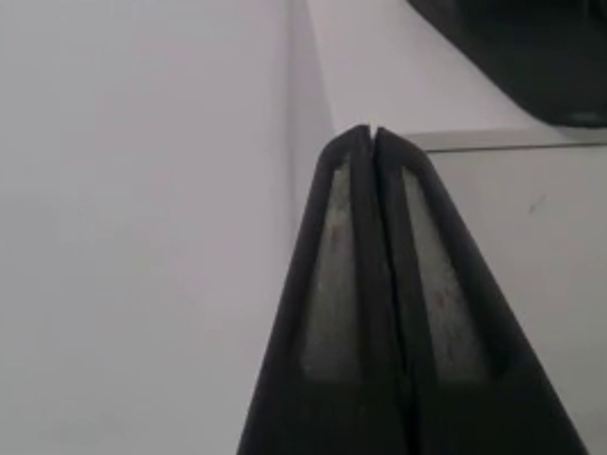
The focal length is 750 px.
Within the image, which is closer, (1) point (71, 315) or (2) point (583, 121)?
(2) point (583, 121)

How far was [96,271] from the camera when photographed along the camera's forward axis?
2.444ft

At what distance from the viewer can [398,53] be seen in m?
0.383

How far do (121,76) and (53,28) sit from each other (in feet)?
0.217

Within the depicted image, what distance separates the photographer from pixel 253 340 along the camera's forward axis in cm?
82.5

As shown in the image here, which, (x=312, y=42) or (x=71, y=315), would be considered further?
(x=71, y=315)

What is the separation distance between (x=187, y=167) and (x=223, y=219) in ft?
0.225

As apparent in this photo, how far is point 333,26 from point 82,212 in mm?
382

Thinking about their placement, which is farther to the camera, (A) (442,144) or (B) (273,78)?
(B) (273,78)

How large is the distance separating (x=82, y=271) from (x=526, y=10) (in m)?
0.517

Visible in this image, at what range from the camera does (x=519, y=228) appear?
370 millimetres

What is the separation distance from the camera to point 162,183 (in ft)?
2.261

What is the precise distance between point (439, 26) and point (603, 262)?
0.509 ft

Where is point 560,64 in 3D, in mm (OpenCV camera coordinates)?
(124, -79, 351)

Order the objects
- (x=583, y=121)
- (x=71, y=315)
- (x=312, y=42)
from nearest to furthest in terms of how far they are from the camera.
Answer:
1. (x=583, y=121)
2. (x=312, y=42)
3. (x=71, y=315)

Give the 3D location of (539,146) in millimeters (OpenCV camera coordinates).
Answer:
(109, -38, 339)

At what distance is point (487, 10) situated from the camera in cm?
38.9

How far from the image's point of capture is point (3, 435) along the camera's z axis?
2.906 feet

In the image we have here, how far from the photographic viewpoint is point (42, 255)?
2.385ft

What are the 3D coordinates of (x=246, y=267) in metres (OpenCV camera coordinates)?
(-0.059, 0.040, 0.760)

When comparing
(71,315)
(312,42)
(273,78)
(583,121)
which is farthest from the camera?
(71,315)

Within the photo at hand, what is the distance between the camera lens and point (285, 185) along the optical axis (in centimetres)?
70.0

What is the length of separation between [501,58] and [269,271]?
44.9 centimetres
